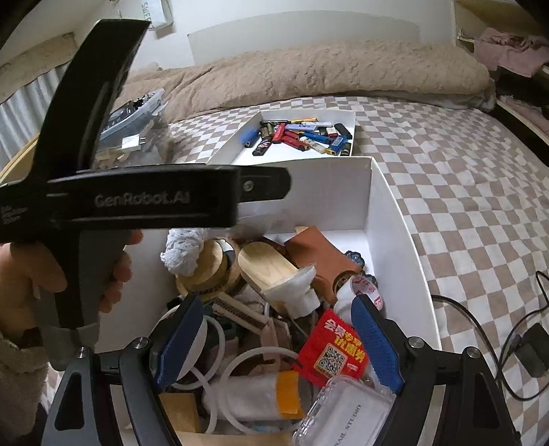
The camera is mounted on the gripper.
Question: Can you tell how far the surface at (x=205, y=297) is from the camera in m?
Answer: 0.237 meters

Question: Hey, which is nearer the camera, the surface at (x=243, y=230) or the surface at (x=326, y=48)?
Answer: the surface at (x=243, y=230)

Question: Work out how far the surface at (x=243, y=230) is from the surface at (x=294, y=286). In m, please.
Answer: 0.145 meters

Question: Depth comparison between the surface at (x=294, y=286) and the surface at (x=464, y=212): which is farther?
Answer: the surface at (x=464, y=212)

Question: Check if the surface at (x=247, y=138) is closer to camera than the surface at (x=145, y=112). Yes or no?
Answer: no

Question: Could you tell me how far apart the surface at (x=464, y=212) and the surface at (x=326, y=48) really are in m?
Answer: 0.748 meters

